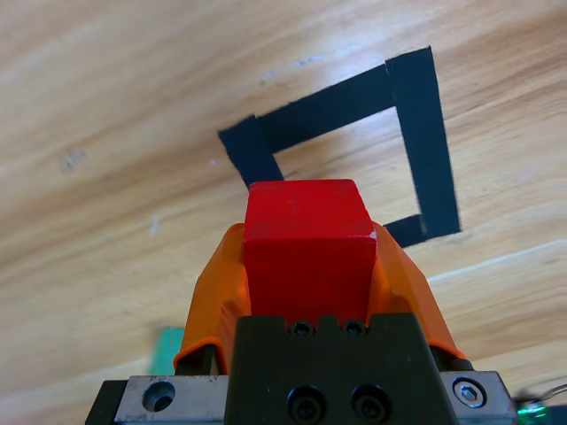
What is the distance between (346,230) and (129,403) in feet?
0.23

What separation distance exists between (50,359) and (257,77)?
0.25 meters

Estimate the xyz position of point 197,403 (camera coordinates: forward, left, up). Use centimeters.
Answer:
(7.2, 1.8, -3.9)

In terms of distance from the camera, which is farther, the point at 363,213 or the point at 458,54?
the point at 458,54

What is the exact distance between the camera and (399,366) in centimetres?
6.6

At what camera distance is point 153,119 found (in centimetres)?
16.6

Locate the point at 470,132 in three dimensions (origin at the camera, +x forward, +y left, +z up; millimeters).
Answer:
(168, -91, 40)

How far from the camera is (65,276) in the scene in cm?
21.5

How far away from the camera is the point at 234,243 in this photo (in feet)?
0.40

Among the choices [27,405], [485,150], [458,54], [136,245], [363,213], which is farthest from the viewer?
[27,405]

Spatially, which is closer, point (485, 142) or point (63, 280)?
point (485, 142)

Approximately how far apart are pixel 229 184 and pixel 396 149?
8.6cm

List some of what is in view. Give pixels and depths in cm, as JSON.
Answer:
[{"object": "green cube", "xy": [166, 350], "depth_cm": 22.2}, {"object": "red cube", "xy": [306, 247], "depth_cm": 10.4}]

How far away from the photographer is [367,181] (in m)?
0.18

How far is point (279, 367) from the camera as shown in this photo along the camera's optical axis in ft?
0.22

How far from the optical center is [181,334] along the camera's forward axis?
234mm

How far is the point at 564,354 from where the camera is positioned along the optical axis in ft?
0.82
